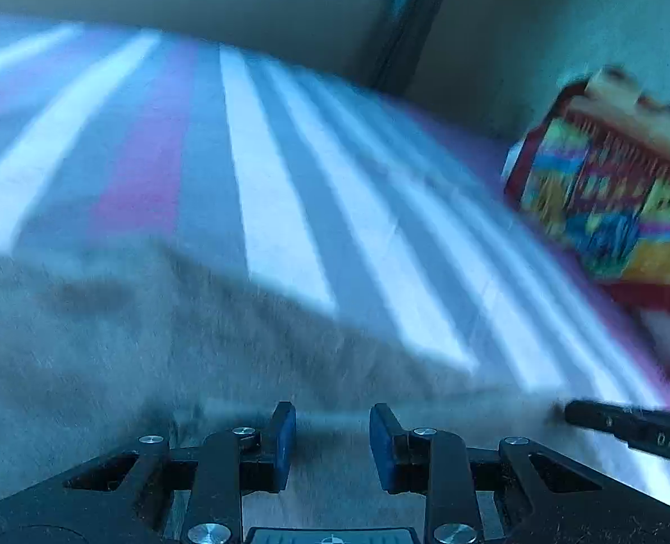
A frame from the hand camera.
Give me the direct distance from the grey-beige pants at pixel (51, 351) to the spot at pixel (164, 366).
5 cm
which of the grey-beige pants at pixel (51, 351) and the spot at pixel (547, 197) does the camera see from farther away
The spot at pixel (547, 197)
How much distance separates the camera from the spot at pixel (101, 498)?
6 cm
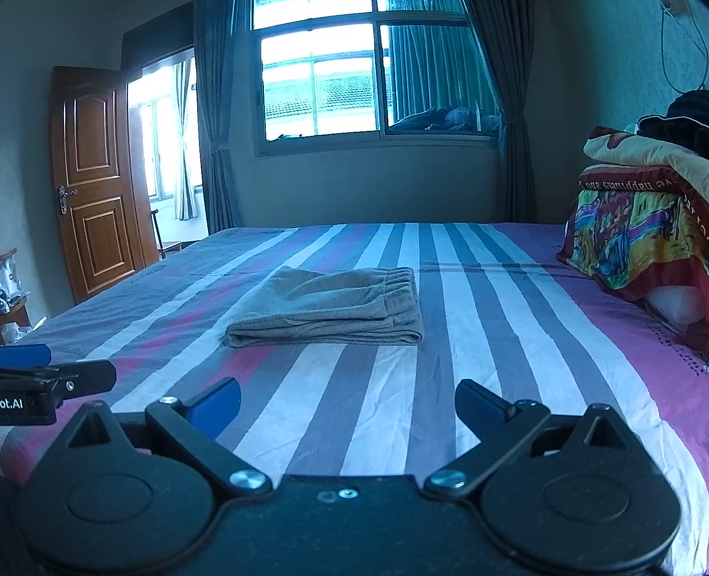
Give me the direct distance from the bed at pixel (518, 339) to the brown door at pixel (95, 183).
254 cm
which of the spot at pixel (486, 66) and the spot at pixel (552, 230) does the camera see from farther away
The spot at pixel (486, 66)
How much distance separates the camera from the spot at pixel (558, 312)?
51 cm
